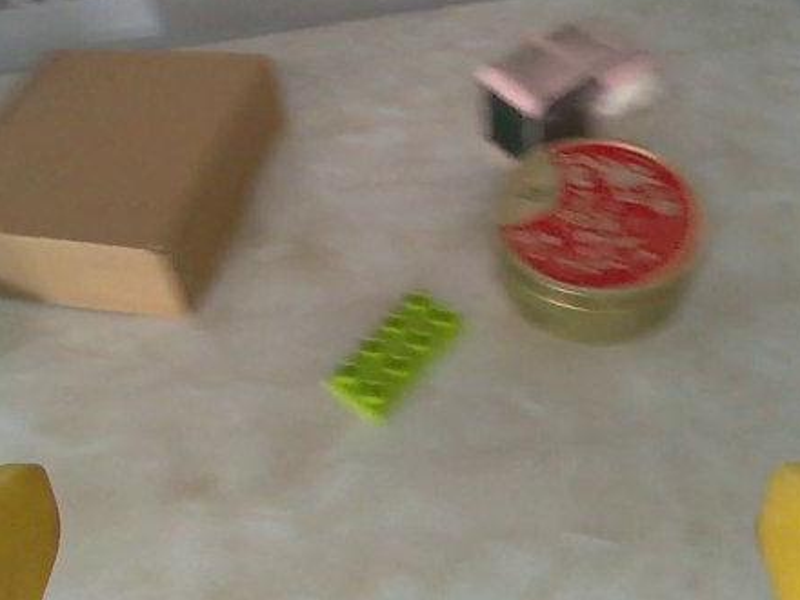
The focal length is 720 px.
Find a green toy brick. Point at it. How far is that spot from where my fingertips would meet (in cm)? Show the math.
Where the fingertips would meet: at (408, 501), depth ≈ 9.3 cm
Green toy brick: at (390, 360), depth ≈ 32.4 cm
Forward = object depth - fingertip depth = 32.4 - 9.3 = 23.1 cm
Right of the fingertips ≈ -0.7 cm
Down from the fingertips ≈ 2.3 cm
Straight-line distance = sqrt(forward^2 + right^2 + down^2) = sqrt(23.1^2 + (-0.7)^2 + 2.3^2) = 23.2 cm
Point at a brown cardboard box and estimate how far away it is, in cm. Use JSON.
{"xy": [99, 197], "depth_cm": 36.1}
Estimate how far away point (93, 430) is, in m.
0.333
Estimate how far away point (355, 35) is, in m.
0.521
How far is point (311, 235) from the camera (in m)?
0.397
